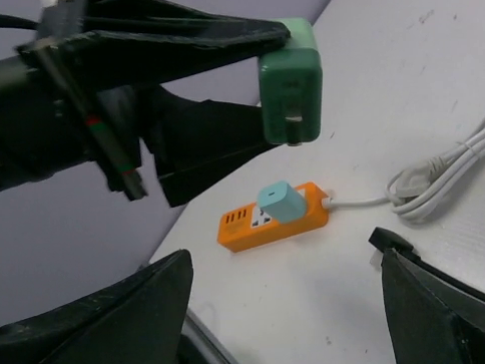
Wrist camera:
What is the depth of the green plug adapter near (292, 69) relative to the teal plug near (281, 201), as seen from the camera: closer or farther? closer
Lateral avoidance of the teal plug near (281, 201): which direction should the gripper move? right
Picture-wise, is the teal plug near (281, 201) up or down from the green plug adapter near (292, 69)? down
